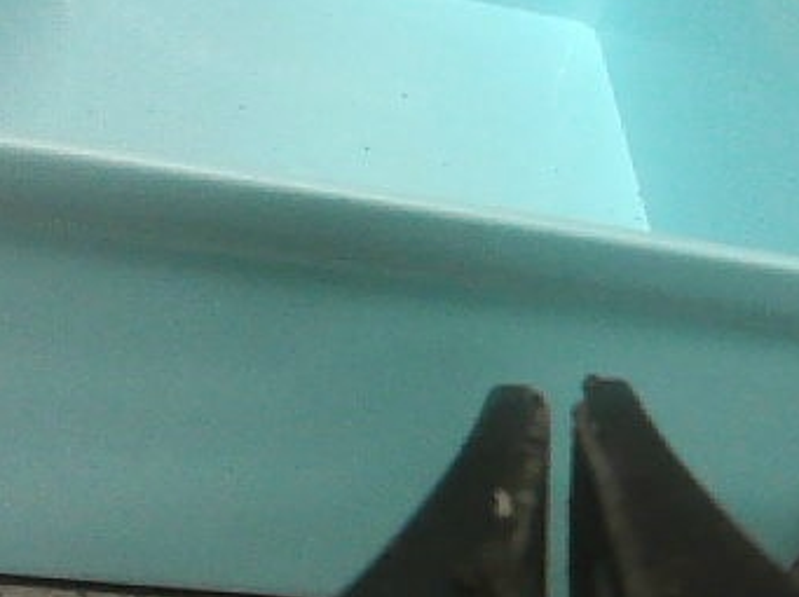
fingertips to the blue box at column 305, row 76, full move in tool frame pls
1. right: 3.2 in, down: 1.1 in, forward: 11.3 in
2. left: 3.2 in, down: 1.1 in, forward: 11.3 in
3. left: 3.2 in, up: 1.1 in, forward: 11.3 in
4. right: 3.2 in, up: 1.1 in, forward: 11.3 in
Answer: 2
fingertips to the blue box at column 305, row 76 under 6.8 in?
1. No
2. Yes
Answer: 1
